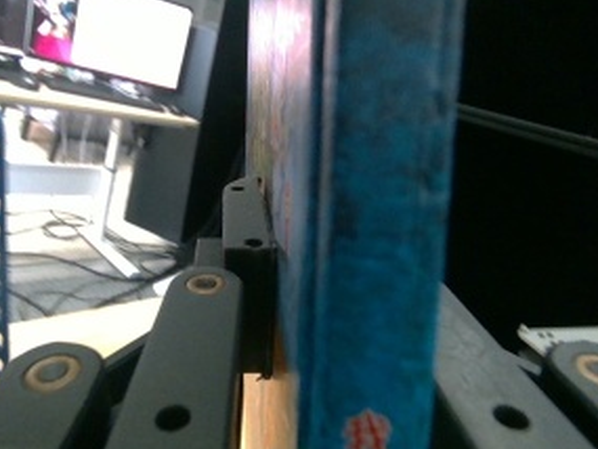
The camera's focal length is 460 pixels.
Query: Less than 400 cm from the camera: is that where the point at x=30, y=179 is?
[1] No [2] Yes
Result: 2
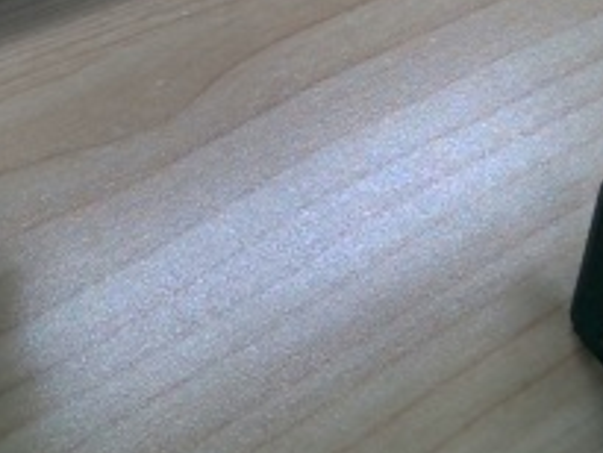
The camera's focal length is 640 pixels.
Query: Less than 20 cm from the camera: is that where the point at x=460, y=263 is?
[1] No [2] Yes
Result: 2
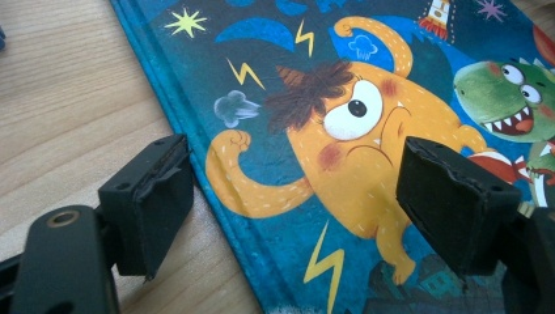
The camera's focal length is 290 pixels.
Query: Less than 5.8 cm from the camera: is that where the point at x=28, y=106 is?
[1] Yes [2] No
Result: 2
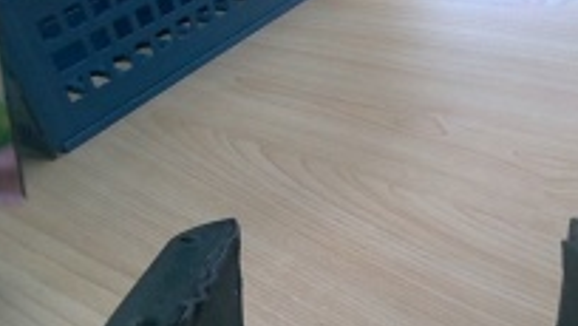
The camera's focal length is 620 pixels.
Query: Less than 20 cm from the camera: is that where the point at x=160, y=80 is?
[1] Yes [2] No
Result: 2
